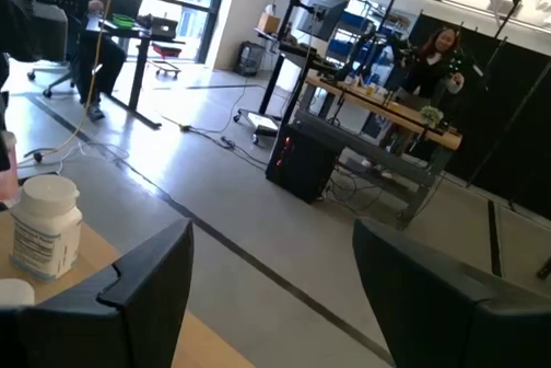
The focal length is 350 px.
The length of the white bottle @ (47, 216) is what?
90 millimeters
